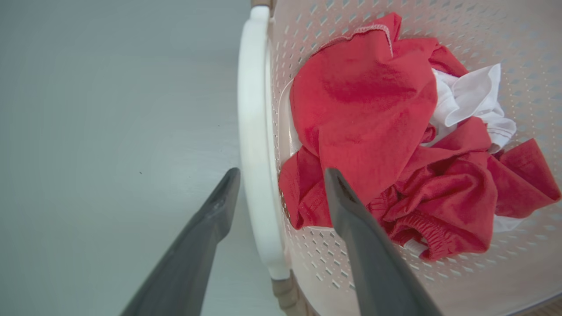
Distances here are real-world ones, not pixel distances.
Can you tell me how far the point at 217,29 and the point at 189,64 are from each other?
0.178 feet

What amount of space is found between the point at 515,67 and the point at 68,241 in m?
0.507

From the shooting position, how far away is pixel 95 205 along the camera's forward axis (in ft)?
0.782

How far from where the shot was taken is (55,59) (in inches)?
8.94

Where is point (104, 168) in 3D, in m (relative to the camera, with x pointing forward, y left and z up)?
(0.239, 0.202, -0.002)

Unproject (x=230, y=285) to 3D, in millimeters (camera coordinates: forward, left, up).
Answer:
(264, 63, -147)

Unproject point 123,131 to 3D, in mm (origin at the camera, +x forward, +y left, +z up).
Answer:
(241, 181, 41)

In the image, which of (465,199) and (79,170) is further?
(79,170)

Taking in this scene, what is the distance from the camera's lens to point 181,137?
0.823 feet

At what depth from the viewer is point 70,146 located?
23.3 centimetres

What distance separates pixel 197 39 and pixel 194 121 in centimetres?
9.7

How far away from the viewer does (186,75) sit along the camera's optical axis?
0.250 meters

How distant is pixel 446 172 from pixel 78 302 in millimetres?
409

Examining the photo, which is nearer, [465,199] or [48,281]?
[465,199]

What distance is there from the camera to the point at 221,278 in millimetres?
261

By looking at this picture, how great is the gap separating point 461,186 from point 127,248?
0.338 meters

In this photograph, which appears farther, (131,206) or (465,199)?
(131,206)

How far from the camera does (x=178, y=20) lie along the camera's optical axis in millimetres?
246

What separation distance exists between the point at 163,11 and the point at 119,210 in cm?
23.7

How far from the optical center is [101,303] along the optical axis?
0.239 meters

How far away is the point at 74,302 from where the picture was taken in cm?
23.6
